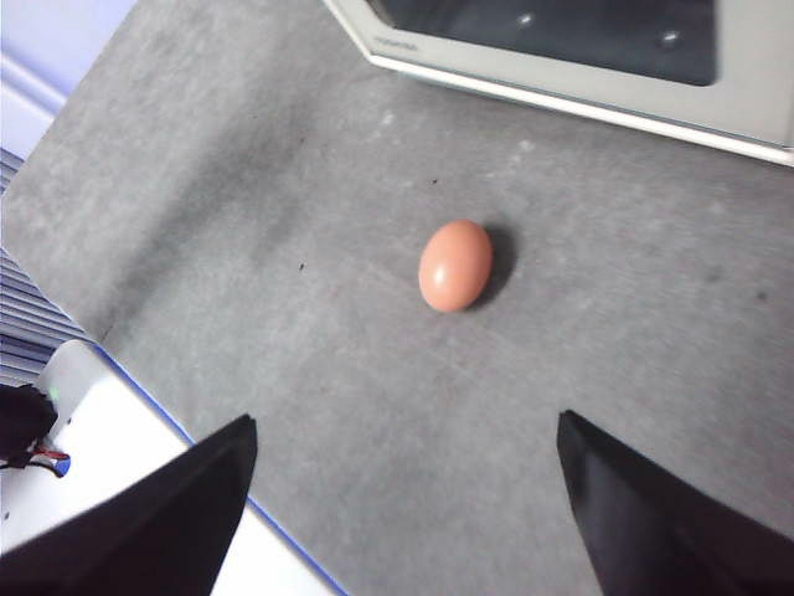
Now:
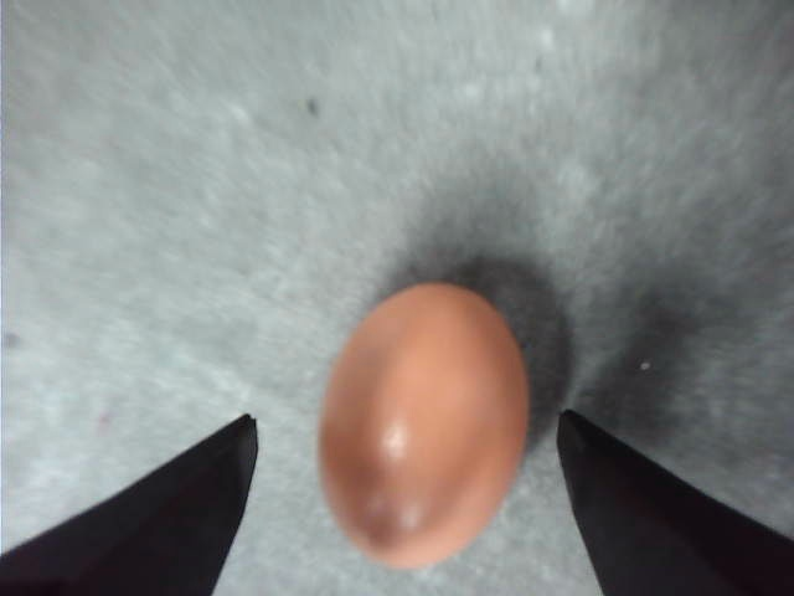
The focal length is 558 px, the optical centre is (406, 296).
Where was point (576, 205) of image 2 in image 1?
[521, 209]
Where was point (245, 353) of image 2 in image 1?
[394, 265]
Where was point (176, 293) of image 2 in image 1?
[371, 246]
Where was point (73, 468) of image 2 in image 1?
[314, 314]
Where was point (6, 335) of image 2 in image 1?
[297, 265]
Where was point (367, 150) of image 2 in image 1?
[452, 194]
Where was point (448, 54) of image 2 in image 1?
[484, 163]
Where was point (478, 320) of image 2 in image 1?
[475, 229]
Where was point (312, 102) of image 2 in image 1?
[435, 180]
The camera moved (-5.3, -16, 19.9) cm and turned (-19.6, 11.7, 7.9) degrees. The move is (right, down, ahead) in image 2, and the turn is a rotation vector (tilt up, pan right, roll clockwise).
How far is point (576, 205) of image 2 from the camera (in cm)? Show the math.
Match in image 1: (521, 209)
Lens distortion: small
Without the rotation = (521, 209) rotated by (19.6, -11.7, -7.9) degrees = (383, -12)
Disparity in y = -12 - 205 = -217 px
Pixels from centre = -12 - 296 = -308 px
Depth = (focal length · move down - pixels from centre · move ahead) / disparity = (558 · (-16) - (-308) · 19.9) / (-217) = (-8928 - (-6129.2)) / (-217) = -2798.8 / (-217) = 12.9 cm
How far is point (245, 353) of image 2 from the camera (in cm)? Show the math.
Match in image 1: (394, 265)
Lens distortion: small
Without the rotation = (394, 265) rotated by (19.6, -11.7, -7.9) degrees = (252, 69)
Disparity in y = 69 - 353 = -284 px
Pixels from centre = 69 - 296 = -227 px
Depth = (focal length · move down - pixels from centre · move ahead) / disparity = (558 · (-16) - (-227) · 19.9) / (-284) = (-8928 - (-4517.3)) / (-284) = -4410.7 / (-284) = 15.5 cm
